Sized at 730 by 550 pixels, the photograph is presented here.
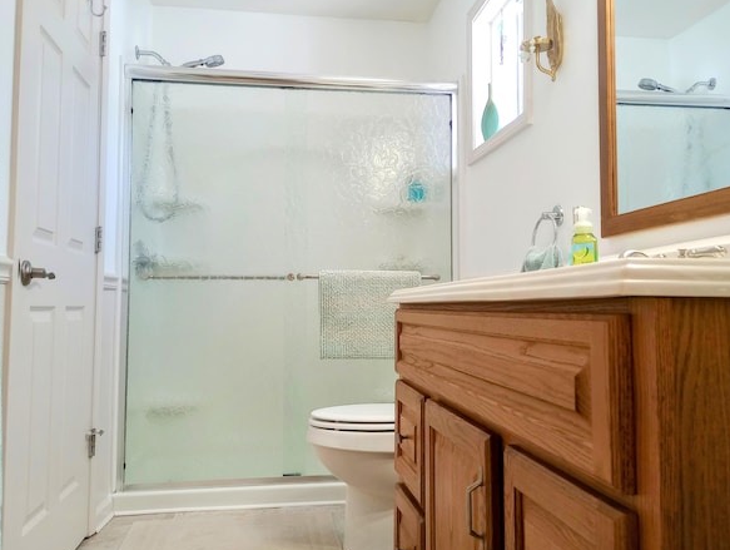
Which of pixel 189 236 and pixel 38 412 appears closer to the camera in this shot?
pixel 38 412

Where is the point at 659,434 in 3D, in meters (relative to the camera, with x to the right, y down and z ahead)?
(0.24, 0.13, 0.49)

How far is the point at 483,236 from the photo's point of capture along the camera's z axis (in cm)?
235

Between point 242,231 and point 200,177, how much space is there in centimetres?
29

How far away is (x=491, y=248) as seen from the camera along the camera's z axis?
2.26 m

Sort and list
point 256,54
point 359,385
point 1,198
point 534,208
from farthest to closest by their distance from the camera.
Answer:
point 256,54 → point 359,385 → point 534,208 → point 1,198

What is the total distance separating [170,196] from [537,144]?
1.53 m

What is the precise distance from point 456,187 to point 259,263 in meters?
0.93

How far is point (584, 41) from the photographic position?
151 centimetres

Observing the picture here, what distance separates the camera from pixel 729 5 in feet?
3.43

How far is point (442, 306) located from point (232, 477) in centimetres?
174

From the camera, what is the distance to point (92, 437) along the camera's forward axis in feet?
6.76

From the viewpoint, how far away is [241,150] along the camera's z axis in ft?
8.53

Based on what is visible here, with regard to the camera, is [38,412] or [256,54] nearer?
[38,412]

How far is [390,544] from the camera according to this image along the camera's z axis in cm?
190

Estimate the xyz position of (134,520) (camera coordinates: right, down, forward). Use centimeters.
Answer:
(-87, 92, 226)

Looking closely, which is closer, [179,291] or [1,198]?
[1,198]

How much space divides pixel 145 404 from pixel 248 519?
63 centimetres

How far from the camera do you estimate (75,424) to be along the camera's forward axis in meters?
1.92

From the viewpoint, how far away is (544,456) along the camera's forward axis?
70cm

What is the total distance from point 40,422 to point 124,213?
1034 millimetres

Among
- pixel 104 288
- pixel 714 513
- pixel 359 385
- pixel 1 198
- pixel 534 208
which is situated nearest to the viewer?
pixel 714 513

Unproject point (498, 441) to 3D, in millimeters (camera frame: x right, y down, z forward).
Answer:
(185, 229, 818)
